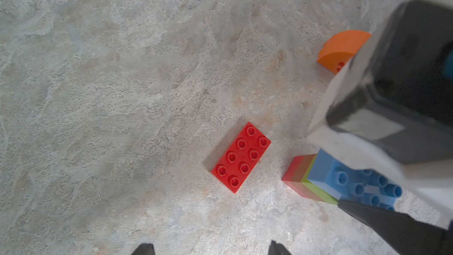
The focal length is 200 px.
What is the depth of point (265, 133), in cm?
22.3
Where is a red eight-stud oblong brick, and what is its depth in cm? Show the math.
Location: (237, 162)
Opposite edges: (222, 182), (260, 131)
Apparent size = sqrt((260 - 222)**2 + (182 - 131)**2) = 64 px
Real size ~ 6.2 cm
Depth = focal length * real size / apparent size = 200 * 6.2 / 64 = 19.4 cm
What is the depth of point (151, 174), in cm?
20.2
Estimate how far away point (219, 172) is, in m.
0.191
